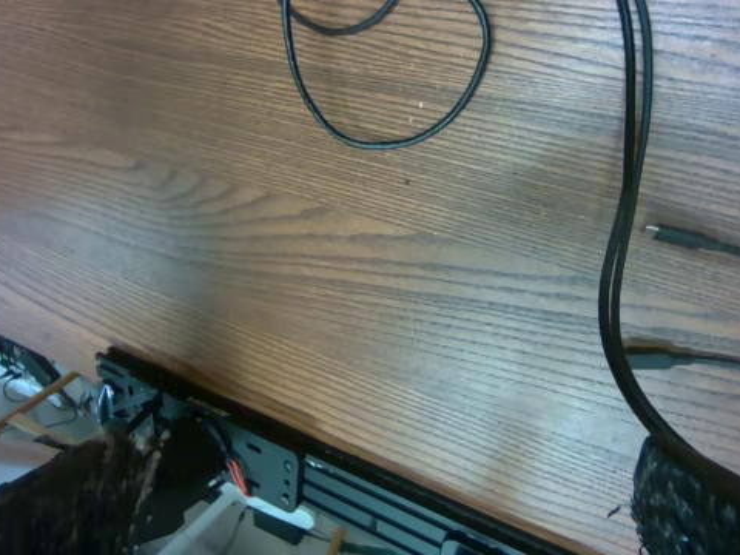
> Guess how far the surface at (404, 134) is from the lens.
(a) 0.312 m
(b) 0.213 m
a
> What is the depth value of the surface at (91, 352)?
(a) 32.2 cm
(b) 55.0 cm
b
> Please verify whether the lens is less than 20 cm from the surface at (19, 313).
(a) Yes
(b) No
b
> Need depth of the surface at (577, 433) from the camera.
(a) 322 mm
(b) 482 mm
a
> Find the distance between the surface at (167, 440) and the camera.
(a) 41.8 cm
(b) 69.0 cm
a
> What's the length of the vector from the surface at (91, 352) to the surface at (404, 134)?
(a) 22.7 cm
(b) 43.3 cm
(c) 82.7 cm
b
